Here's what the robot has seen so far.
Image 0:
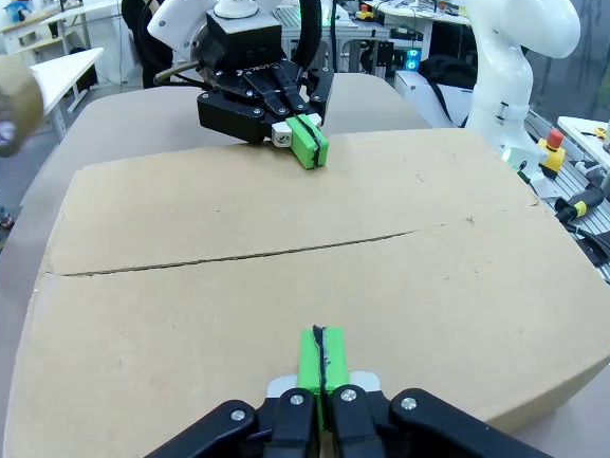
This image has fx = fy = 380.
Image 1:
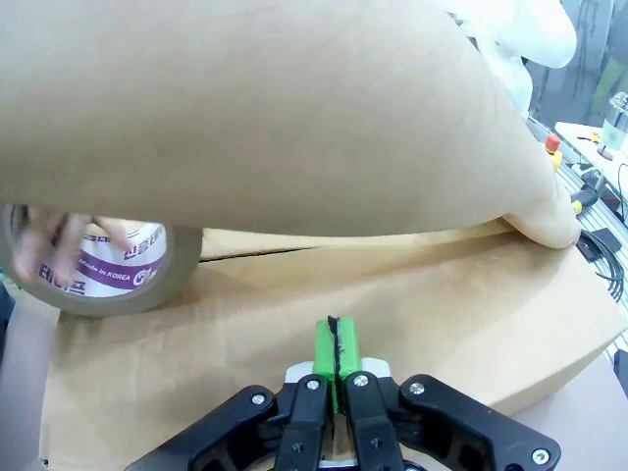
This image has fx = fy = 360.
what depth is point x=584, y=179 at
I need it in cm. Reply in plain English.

Point x=584, y=179 sits 74.4 centimetres from the camera.

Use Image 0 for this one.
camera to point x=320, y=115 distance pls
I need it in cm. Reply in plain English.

The photo places point x=320, y=115 at a depth of 29.6 centimetres.

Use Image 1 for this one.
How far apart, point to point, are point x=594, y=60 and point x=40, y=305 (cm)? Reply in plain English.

The 3D distance between point x=594, y=60 and point x=40, y=305 comes to 437.1 centimetres.

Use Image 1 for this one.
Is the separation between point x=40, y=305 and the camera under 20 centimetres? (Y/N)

N

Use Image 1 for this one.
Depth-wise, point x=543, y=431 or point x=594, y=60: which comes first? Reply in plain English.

For point x=543, y=431 versus point x=594, y=60, closer to the camera is point x=543, y=431.

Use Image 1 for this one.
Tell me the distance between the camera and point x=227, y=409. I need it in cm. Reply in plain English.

Measured from the camera, point x=227, y=409 is 8.8 centimetres away.

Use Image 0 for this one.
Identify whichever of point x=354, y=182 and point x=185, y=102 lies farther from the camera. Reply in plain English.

Between point x=354, y=182 and point x=185, y=102, the more distant from the lens is point x=185, y=102.

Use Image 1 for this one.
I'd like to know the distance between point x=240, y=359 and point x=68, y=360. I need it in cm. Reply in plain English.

A straight line from point x=240, y=359 to point x=68, y=360 would be 9.3 centimetres long.

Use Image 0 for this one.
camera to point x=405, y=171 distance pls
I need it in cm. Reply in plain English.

From where the picture was taken, point x=405, y=171 is about 27.7 centimetres away.

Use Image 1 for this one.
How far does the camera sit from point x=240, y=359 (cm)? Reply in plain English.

From the look of it, point x=240, y=359 is 15.2 centimetres from the camera.

